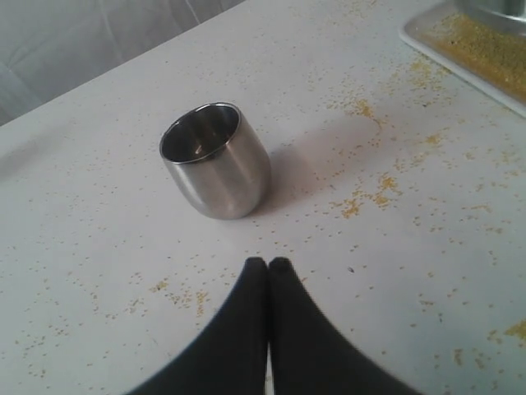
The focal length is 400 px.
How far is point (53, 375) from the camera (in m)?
0.29
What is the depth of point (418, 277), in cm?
24.3
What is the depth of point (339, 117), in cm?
37.6
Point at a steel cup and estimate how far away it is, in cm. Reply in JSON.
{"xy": [215, 161], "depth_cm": 27.9}
